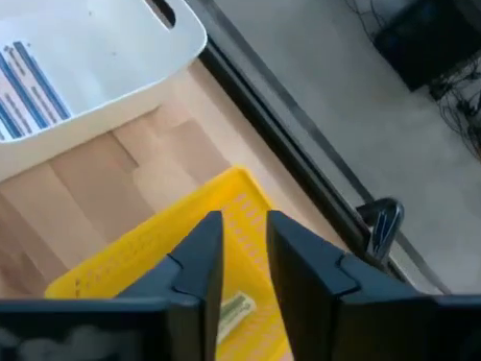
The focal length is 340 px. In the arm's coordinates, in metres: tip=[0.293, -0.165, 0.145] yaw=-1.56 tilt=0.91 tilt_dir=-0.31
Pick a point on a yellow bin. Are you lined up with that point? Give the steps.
Yellow bin: at (232, 194)
Spot straight below the gripper: (146, 294)
Error right in the image ≈ 0.051 m
Error up in the image ≈ 0.071 m
Image right, in the arm's axes = (cos(yaw), sin(yaw)) = (cos(-1.56), sin(-1.56)) = (0.011, -1.000)
Image up, in the arm's axes = (-sin(yaw), cos(yaw)) = (1.000, 0.011)
Move = error right × image right + error up × image up = 0.051 × (0.011, -1.000) + 0.071 × (1.000, 0.011) = (0.072, -0.050) m
Goal = tip + move = (0.293, -0.165) + (0.072, -0.050) = (0.365, -0.215) m
Length of the move = √(0.072² + (-0.050)²) = 0.088 m
Lined up (within 0.02 m)? 0.088 ≥ 0.02, so no
